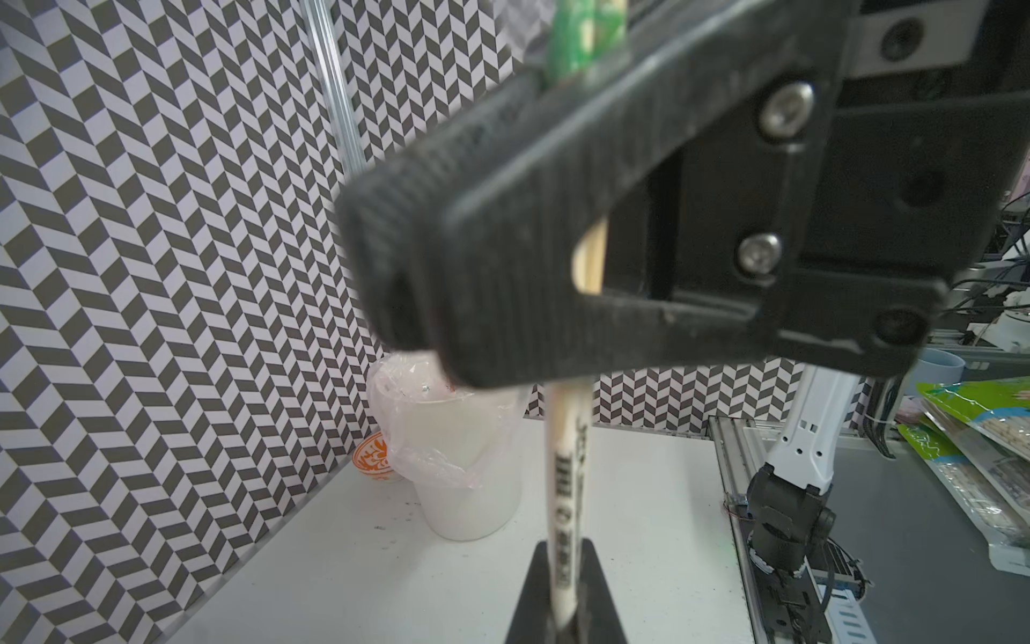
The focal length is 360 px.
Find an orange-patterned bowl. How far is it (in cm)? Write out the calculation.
Position in the image: (370, 454)
Edges: (364, 440), (382, 479)
Apparent size = sqrt((382 - 364)**2 + (479 - 440)**2) = 43 px
Physical size ~ 7.4 cm
Depth = focal length * physical size / apparent size = 360 * 7.4 / 43 = 62.0 cm
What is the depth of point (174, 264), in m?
0.44
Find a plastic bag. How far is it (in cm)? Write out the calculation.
Position in the image: (448, 427)
Edges: (368, 397), (510, 449)
Apparent size = sqrt((510 - 368)**2 + (449 - 397)**2) = 151 px
Physical size ~ 18.9 cm
Depth = focal length * physical size / apparent size = 360 * 18.9 / 151 = 45.1 cm
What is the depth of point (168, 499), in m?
0.45
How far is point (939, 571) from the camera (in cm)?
46.2
